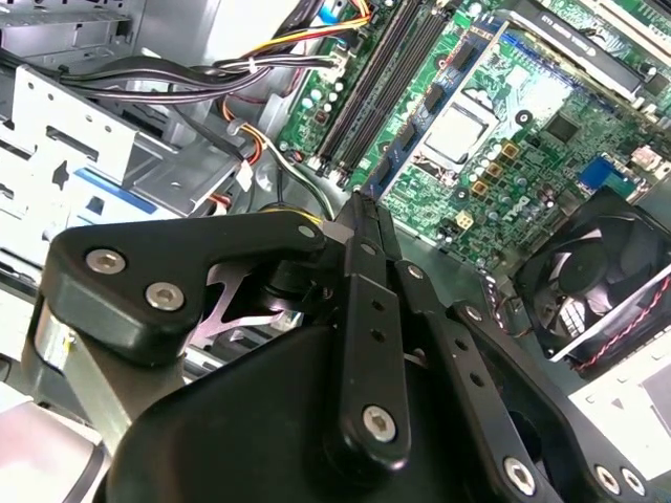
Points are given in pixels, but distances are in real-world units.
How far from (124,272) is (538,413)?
0.305 feet

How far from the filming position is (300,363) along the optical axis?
0.08 metres

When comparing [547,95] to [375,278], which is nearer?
[375,278]

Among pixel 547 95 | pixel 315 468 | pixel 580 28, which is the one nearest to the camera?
pixel 315 468

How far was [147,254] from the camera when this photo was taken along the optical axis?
0.262 ft

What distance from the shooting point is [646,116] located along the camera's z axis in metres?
0.24

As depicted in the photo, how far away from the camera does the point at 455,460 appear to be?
0.07m

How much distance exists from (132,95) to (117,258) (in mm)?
209

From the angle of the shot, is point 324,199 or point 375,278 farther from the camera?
point 324,199

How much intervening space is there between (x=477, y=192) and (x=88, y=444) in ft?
1.50

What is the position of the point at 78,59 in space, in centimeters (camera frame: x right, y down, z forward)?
(-18.5, -13.7, 29.6)

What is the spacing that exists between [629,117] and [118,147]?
342mm

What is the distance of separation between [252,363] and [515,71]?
1.000 ft

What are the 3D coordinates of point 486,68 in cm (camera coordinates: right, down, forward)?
(11.1, -13.1, 29.8)

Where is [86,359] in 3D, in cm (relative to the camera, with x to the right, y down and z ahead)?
(-4.2, 1.9, 7.0)

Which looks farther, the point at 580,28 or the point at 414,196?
the point at 414,196

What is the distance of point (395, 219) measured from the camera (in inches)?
14.65

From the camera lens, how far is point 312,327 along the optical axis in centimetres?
8.8

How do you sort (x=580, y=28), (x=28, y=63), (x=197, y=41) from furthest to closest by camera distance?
(x=197, y=41) > (x=580, y=28) > (x=28, y=63)

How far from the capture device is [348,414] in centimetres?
6.2

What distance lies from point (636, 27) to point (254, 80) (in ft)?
0.82

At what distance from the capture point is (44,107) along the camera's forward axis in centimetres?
20.3

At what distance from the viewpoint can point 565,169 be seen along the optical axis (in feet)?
1.08
